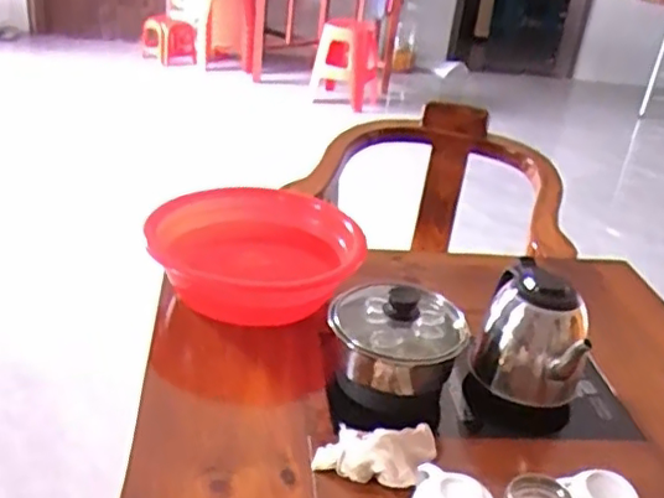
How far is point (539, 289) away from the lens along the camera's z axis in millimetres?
887

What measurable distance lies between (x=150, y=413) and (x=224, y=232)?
345 mm

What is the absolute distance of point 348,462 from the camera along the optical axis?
75.0 cm

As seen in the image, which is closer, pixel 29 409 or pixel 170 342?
pixel 170 342

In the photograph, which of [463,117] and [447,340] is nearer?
[447,340]

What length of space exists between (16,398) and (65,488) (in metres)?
0.279

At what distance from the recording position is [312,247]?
1153 mm

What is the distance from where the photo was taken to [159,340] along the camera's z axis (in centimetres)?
105.5

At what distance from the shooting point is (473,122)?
1.792 metres

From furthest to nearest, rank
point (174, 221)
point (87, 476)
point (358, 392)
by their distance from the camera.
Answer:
point (87, 476), point (174, 221), point (358, 392)

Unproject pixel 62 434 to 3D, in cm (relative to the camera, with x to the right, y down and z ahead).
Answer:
(-66.9, 46.0, 178.5)

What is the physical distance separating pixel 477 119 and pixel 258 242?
842 mm

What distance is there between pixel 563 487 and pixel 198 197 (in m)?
0.685

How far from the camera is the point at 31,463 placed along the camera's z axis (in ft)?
5.472

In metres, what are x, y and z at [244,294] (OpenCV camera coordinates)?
(-0.111, 0.057, 0.919)

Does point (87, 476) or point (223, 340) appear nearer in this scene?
point (223, 340)

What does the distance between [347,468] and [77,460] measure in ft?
3.963

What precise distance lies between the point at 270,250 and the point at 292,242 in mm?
40

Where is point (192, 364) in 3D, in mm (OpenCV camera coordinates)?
(-198, 165, 1027)

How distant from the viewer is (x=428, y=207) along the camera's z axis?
6.093 feet

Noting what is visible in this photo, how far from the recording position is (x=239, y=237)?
45.37 inches

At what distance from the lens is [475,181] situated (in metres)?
2.775

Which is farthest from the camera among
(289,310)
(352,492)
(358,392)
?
(289,310)
